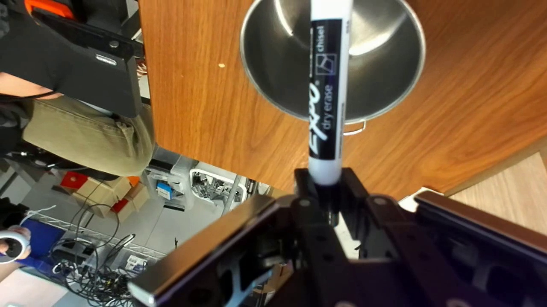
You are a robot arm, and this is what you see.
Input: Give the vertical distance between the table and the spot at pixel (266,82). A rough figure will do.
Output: 57 mm
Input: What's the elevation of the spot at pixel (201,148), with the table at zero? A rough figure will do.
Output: 0 mm
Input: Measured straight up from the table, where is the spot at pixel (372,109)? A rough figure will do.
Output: 58 mm
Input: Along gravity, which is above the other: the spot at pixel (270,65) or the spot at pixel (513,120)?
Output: the spot at pixel (270,65)
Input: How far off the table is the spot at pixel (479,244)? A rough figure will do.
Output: 151 mm
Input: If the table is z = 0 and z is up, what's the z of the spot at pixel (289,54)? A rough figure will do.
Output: 17 mm
